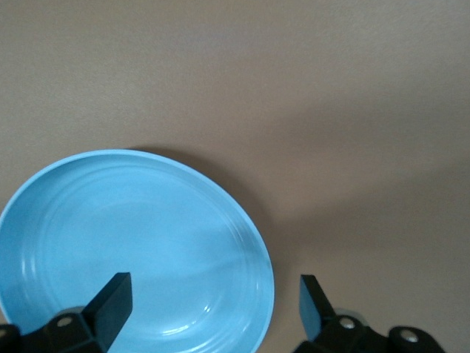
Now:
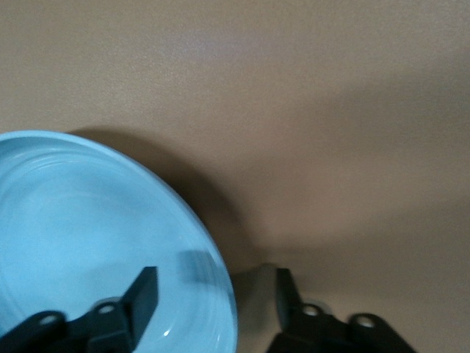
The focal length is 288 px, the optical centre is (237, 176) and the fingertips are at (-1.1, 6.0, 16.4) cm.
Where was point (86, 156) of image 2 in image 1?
[143, 168]
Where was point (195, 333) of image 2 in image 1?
[235, 303]
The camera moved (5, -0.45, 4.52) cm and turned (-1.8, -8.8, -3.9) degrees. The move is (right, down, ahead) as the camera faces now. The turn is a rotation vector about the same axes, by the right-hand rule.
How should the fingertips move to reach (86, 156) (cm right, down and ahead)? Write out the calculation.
Same point in image 1: (143, 168)
Lens distortion: small
Without the rotation = (143, 168) rotated by (1.8, 8.8, 3.9) degrees = (191, 155)
Shift in x = 191 - 86 = 105 px
Pixels from centre = 191 - 237 = -46 px
Depth = (focal length × move right - pixels from centre × move ahead) / shift = (288 × 5 - (-46) × 4.52) / 105 = (1440 - (-207.92)) / 105 = 1647.92 / 105 = 15.7 cm
Right of the camera = (x - centre x) × depth / focal length = (86 - 237) × 15.7 / 288 = -8.2 cm
Down from the camera = (y - centre y) × depth / focal length = (156 - 176) × 15.7 / 288 = -1.1 cm
Offset = (right, down, depth) - fingertips = (-8.2, -1.1, 15.7) - (-1.1, 6.0, 16.4) = (-7.1, -7.1, -0.7) cm
Between the fingers? no
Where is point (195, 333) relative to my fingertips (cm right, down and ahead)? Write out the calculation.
Same point in image 1: (235, 303)
Lens distortion: small
Without the rotation = (235, 303) rotated by (1.8, 8.8, 3.9) degrees = (271, 294)
Shift in x = 271 - 195 = 76 px
Pixels from centre = 271 - 237 = 34 px
Depth = (focal length × move right - pixels from centre × move ahead) / shift = (288 × 5 - 34 × 4.52) / 76 = (1440 - 153.68) / 76 = 1286.32 / 76 = 16.9 cm
Right of the camera = (x - centre x) × depth / focal length = (195 - 237) × 16.9 / 288 = -2.5 cm
Down from the camera = (y - centre y) × depth / focal length = (333 - 176) × 16.9 / 288 = 9.2 cm
Offset = (right, down, depth) - fingertips = (-2.5, 9.2, 16.9) - (-1.1, 6.0, 16.4) = (-1.4, 3.2, 0.5) cm
Between the fingers? no
